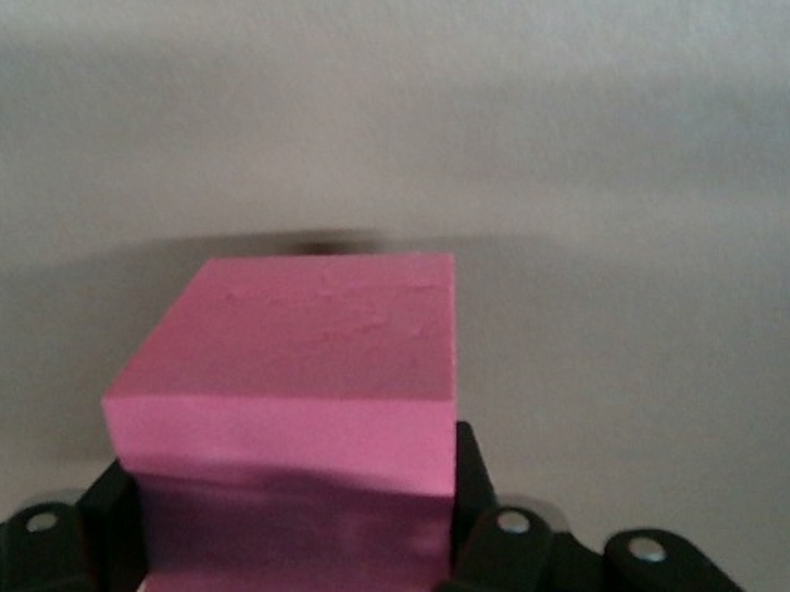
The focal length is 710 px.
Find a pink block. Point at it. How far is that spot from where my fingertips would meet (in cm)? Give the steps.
Where the fingertips would meet: pixel (307, 476), depth ≈ 16.4 cm
Pink block: pixel (283, 411), depth ≈ 11.3 cm
Ahead = object depth - fingertip depth = 11.3 - 16.4 = -5.1 cm
Right of the fingertips ≈ -0.1 cm
Down from the fingertips ≈ -3.0 cm
Total distance = √(ahead² + right² + down²) = √((-5.1)² + (-0.1)² + (-3.0)²) = 5.9 cm
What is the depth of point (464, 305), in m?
0.208
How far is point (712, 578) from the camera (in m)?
0.100
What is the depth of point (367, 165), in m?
0.196
